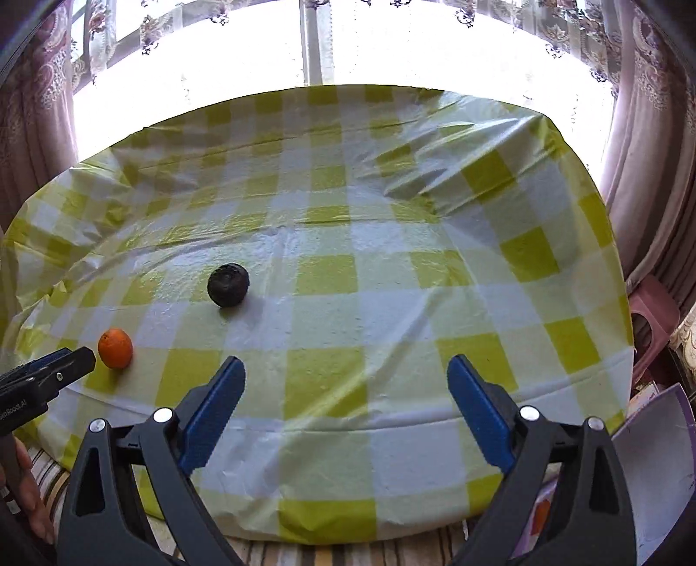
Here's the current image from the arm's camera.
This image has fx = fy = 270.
depth of pixel <480, 472>
In metres, please. Return JSON. -> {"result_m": 0.124}
Is pixel <316, 83> more in the foreground than pixel <278, 253>? Return JSON. -> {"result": false}
how far past pixel <403, 398> is pixel <547, 141>, depth-wise
In metres, please. Return JSON. -> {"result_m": 0.048}
Identify the one closer to the camera: pixel <480, 131> or pixel <312, 320>. Return JSON. -> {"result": "pixel <312, 320>"}
How far is pixel <547, 141> to pixel <480, 131>, in metres? Return JSON. -> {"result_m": 0.104}
Measure how far pixel <312, 320> and pixel <316, 83> are from each other. In metres, please. Return JSON. -> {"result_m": 0.585}
